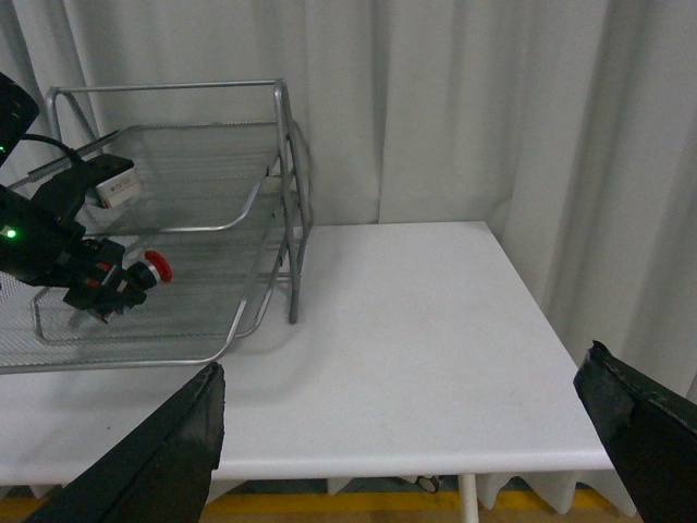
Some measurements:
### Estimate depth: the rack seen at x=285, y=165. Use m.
about 0.540 m

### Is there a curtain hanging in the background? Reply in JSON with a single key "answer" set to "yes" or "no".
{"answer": "yes"}

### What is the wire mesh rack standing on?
A white table

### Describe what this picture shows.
A two-tier silver mesh rack stands on the left of a white table in front of pale curtains, with a black robot arm reaching in at the left near a small red-ended object and two dark gripper fingers at the lower edges.

